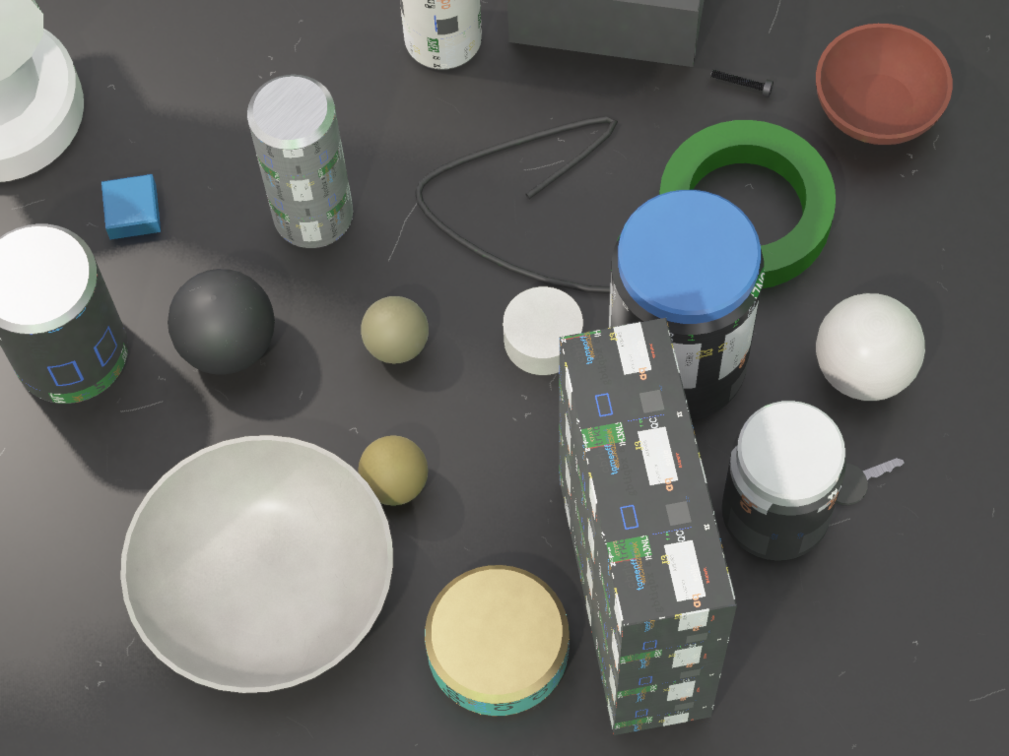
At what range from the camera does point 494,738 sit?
126.5cm

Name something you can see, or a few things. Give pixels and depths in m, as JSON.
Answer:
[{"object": "ball", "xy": [221, 321], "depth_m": 1.314}, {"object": "block", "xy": [130, 207], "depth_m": 1.402}]

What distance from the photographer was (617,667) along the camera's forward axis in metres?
1.154

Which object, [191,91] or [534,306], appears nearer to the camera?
[534,306]

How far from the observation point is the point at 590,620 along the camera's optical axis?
1.282 m

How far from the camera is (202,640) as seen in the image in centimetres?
128.5

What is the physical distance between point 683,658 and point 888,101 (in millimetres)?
472

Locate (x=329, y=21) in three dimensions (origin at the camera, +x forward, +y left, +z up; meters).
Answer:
(1.479, 0.121, 0.247)

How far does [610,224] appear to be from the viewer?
55.40 inches

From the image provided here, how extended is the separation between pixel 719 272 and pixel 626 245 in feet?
0.183

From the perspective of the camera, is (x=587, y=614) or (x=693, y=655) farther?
(x=587, y=614)

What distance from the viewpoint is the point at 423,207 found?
1411mm

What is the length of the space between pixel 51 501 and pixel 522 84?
0.421 meters

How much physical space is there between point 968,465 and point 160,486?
1.631 ft

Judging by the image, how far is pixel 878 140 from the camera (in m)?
1.395

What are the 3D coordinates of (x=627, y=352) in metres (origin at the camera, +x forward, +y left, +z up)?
(1.139, -0.065, 0.013)

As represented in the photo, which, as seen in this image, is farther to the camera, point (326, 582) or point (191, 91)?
point (191, 91)

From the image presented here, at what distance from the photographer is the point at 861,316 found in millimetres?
1303
